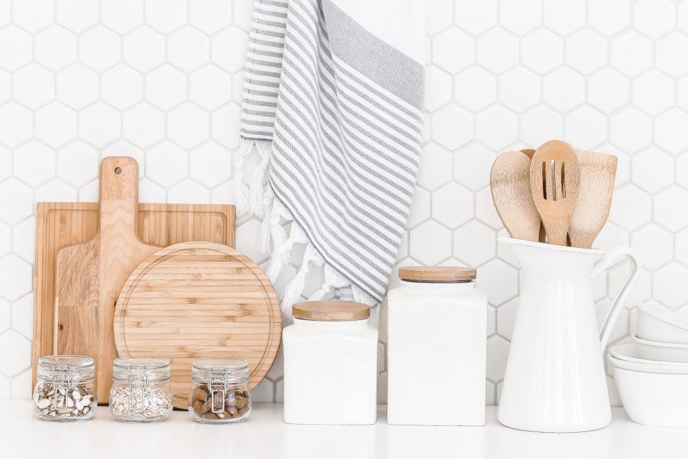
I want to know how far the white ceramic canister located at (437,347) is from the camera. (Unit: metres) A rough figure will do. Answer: 1.40 metres
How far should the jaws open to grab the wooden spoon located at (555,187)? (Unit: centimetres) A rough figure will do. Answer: 7 centimetres
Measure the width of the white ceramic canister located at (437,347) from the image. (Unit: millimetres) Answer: 132 millimetres
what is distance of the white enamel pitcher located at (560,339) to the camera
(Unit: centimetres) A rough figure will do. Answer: 138 centimetres
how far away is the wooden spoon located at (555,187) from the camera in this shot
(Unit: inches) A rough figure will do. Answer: 55 inches
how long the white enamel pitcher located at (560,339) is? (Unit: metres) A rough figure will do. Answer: 0.25 metres
